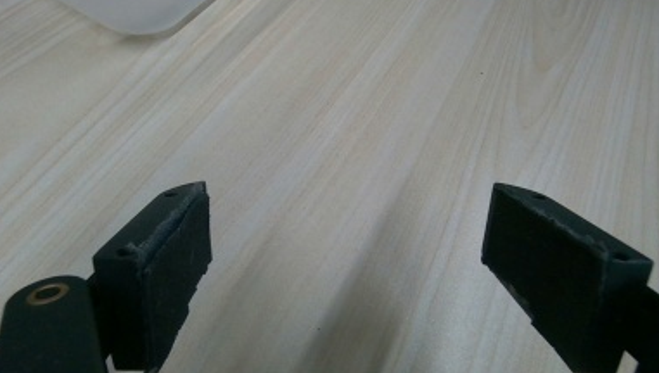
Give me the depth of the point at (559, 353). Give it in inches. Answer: 3.0 in.
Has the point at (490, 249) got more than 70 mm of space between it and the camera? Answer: Yes.
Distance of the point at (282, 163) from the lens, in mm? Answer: 147 mm.
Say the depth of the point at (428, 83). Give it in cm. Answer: 18.0 cm.
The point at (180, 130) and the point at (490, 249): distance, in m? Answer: 0.118 m.
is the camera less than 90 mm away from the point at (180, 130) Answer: No.
